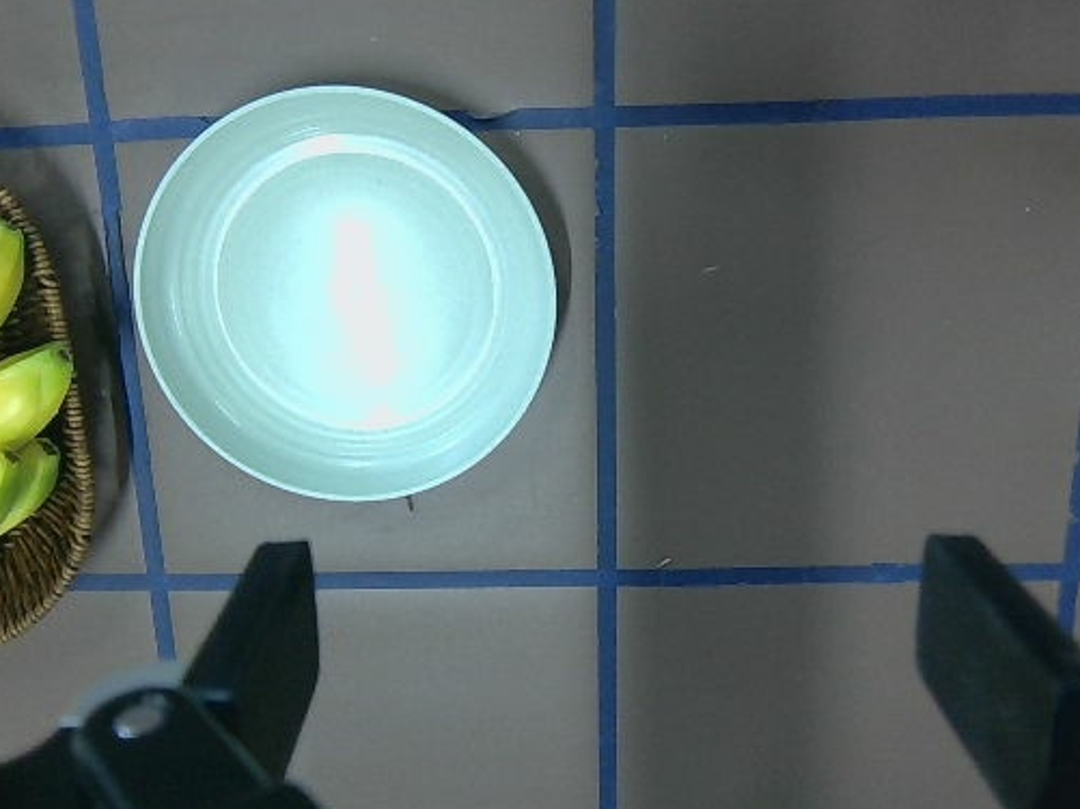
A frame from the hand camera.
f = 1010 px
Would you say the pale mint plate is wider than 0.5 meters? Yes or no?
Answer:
No.
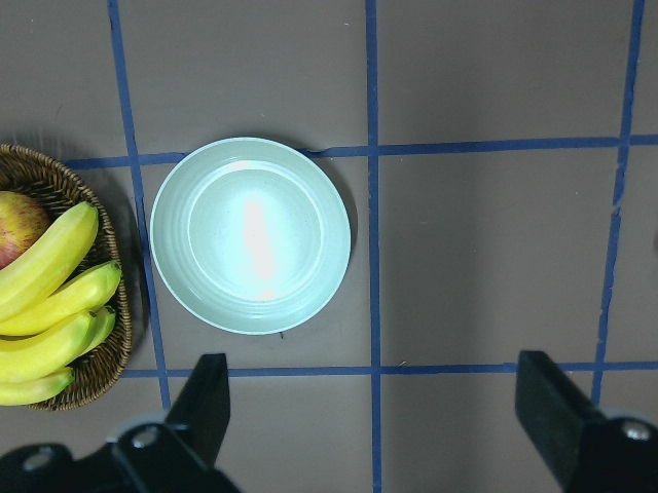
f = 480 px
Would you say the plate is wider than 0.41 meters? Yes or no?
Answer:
No.
